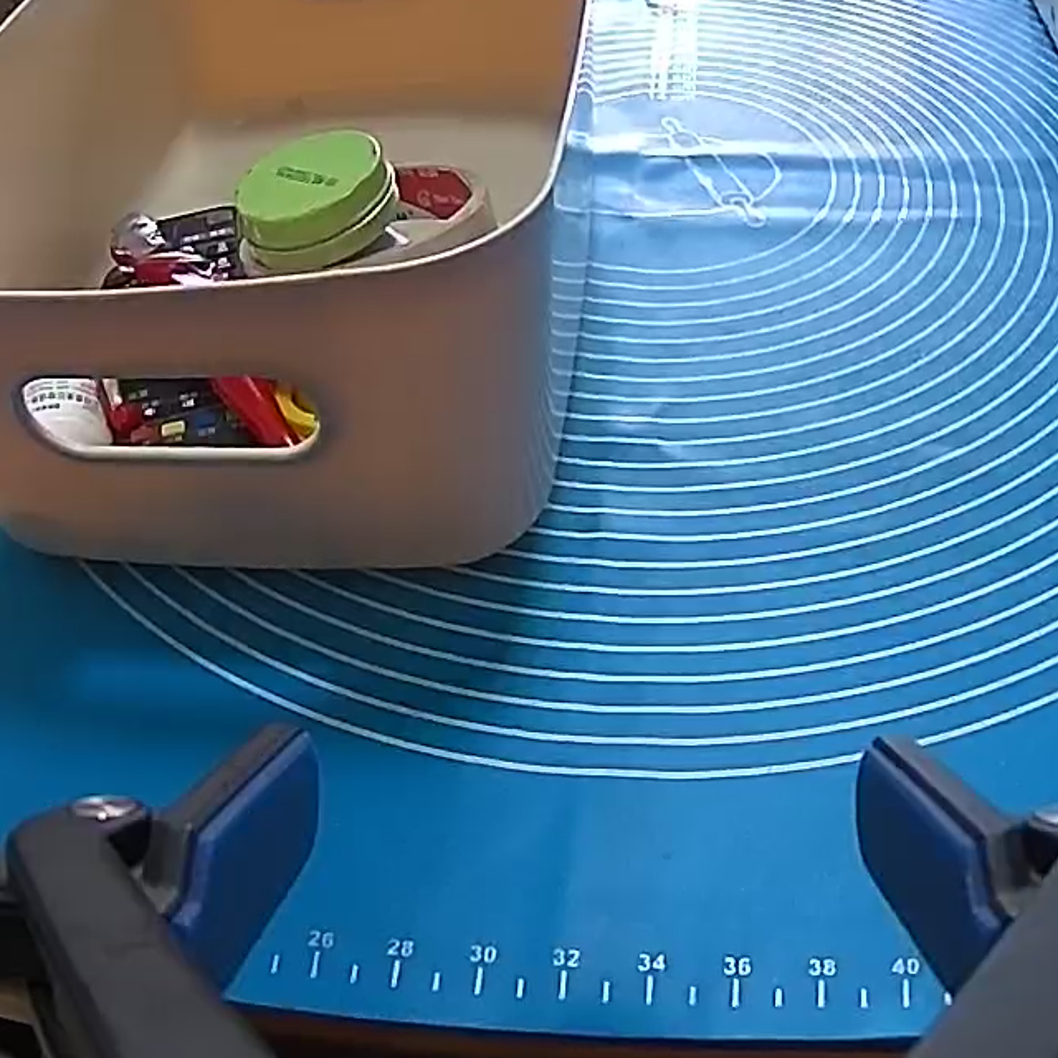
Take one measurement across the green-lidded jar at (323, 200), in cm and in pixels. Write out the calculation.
Real span ≈ 5.0 cm
Edge pixels: (235, 215), (398, 188)
Apparent span = sqrt((398 - 235)^2 + (215 - 188)^2) = 165 px
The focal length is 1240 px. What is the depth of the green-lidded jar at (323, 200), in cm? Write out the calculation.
Depth = focal length * real span / apparent span = 1240 * 5.0 / 165 = 37.6 cm
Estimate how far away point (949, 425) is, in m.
0.393
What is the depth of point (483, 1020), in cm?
26.4
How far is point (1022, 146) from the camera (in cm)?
51.3
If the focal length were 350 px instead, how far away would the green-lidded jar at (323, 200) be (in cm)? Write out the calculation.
Depth = focal length * real span / apparent span = 350 * 5.0 / 165 = 10.6 cm
